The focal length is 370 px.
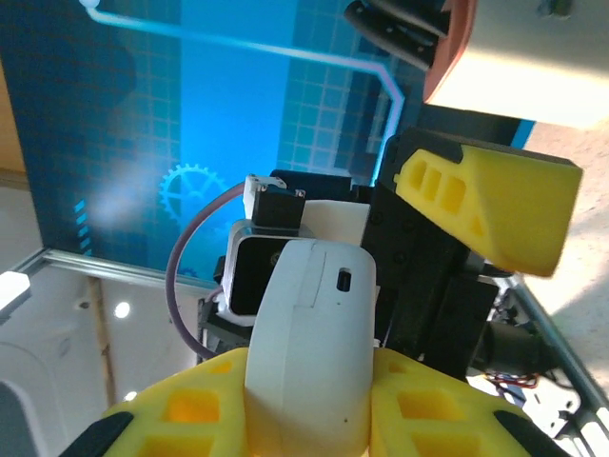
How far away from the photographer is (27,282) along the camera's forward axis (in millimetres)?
754

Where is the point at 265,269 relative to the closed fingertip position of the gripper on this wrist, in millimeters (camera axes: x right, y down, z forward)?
(-20, -17, 77)

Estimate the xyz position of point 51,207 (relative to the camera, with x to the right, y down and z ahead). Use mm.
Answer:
(-566, -56, 823)

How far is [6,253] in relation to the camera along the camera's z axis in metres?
2.464

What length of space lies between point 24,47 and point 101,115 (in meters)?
0.163

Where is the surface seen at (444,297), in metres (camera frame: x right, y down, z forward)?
(0.069, 0.032, 0.185)

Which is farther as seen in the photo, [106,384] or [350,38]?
[106,384]

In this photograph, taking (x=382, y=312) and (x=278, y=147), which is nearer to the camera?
(x=382, y=312)

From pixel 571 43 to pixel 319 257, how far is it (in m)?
0.423

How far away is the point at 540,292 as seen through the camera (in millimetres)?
484

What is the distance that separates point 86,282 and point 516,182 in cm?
328.9

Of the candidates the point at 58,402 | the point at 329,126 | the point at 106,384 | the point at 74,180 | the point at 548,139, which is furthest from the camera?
the point at 106,384

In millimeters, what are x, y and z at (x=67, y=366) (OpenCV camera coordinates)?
(-1865, 1044, 2879)

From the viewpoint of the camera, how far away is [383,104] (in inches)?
25.60

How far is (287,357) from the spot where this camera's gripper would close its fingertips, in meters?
0.024

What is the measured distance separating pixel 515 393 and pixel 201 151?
0.652m

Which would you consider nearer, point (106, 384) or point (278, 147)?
point (278, 147)

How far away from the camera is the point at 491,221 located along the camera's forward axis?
3.20 inches

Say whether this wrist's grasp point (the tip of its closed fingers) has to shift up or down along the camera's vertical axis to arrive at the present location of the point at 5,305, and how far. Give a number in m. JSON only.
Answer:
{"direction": "down", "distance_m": 0.102}

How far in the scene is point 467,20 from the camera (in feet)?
1.195

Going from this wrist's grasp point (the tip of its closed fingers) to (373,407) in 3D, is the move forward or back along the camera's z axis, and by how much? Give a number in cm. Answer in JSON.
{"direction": "back", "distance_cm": 2.4}

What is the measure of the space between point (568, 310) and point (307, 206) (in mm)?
403

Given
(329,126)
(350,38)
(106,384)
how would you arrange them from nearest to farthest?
(350,38) < (329,126) < (106,384)

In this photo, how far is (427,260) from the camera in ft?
0.583

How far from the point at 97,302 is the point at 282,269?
133.45 inches

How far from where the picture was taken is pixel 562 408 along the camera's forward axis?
0.398 m

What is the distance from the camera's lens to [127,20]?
0.625 metres
